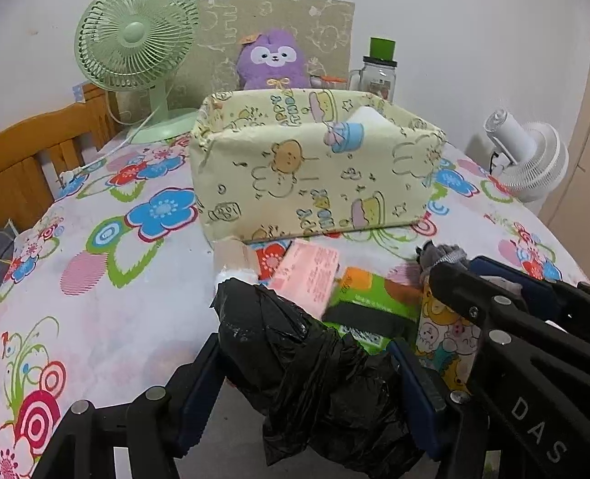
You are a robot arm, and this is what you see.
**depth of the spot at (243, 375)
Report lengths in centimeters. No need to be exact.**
Roughly 9 cm from the viewpoint.

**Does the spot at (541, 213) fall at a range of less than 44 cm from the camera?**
Nope

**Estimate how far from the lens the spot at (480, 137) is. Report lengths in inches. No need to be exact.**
The spot at (480, 137) sits about 29 in away.

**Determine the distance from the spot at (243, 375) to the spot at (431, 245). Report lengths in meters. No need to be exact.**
I get 0.16 m.

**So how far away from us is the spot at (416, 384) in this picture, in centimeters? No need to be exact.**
7 cm or so.

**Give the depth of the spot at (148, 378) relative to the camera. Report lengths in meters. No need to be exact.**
About 0.14 m from the camera.

